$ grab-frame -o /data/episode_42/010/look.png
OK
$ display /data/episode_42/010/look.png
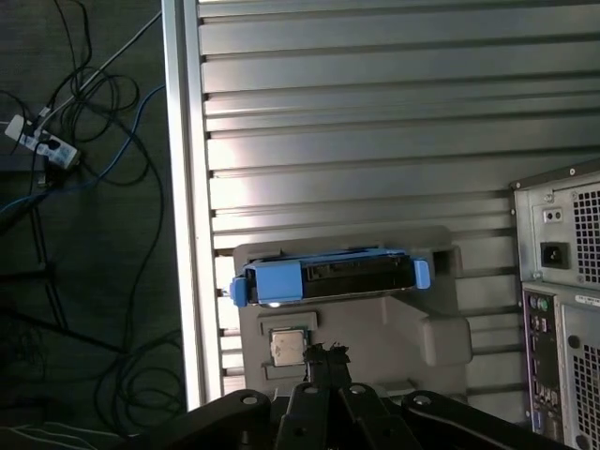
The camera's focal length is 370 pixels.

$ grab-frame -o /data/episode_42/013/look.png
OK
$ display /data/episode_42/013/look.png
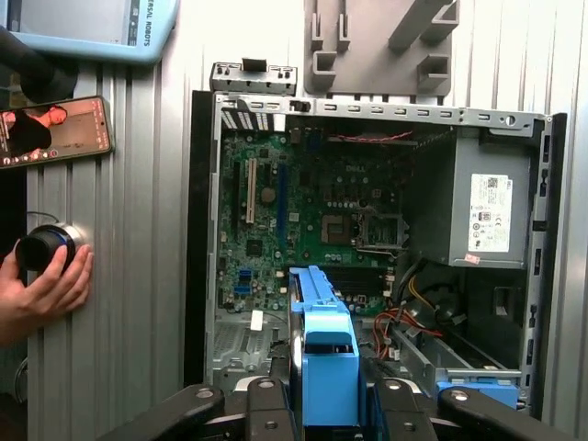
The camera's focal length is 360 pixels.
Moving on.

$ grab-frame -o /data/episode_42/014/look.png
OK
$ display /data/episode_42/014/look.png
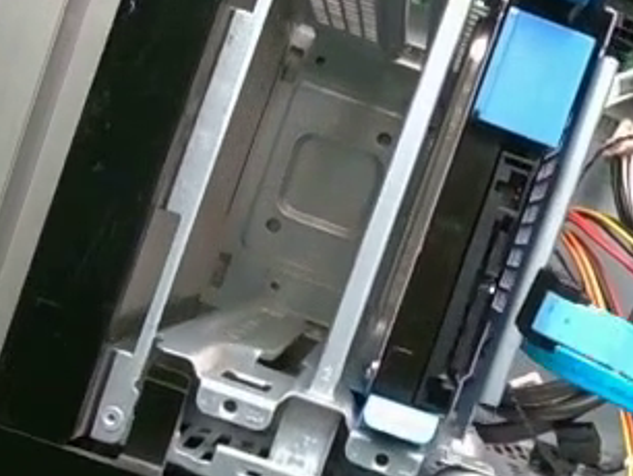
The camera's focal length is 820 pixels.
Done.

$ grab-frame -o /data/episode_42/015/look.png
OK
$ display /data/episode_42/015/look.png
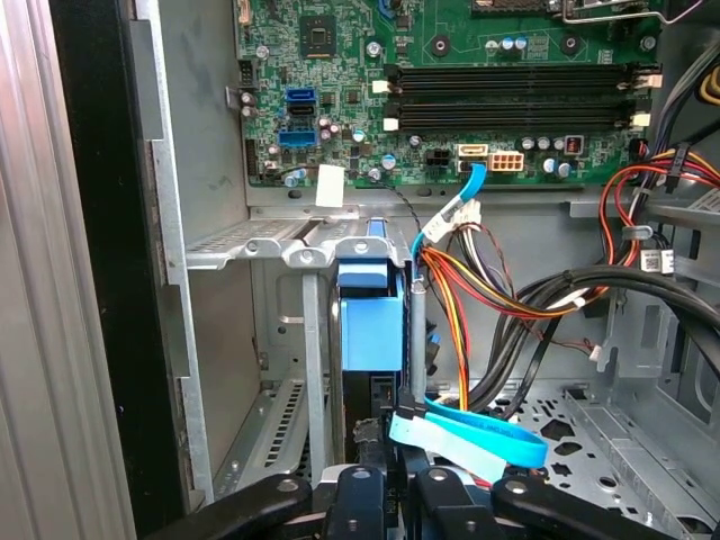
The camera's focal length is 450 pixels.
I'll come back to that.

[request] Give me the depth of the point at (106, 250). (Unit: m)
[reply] Approx. 0.13 m.
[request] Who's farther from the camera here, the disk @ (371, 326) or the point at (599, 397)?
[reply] The point at (599, 397).
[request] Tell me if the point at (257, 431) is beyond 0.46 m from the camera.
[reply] No.
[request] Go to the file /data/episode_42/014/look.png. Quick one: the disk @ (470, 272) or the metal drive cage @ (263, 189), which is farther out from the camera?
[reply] The metal drive cage.
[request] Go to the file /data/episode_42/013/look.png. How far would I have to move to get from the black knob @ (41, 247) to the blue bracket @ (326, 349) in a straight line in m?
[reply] Approx. 0.46 m.
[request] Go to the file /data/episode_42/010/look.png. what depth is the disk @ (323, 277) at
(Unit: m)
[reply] Approx. 0.22 m.
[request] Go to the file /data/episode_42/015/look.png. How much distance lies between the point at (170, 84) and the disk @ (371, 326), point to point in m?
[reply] Approx. 0.13 m.
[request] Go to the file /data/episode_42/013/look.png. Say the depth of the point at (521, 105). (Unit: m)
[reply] Approx. 0.52 m.
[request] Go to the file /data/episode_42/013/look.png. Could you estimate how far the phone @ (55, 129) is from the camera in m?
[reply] Approx. 0.49 m.
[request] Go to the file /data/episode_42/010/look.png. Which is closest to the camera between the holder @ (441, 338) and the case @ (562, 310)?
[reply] The holder.
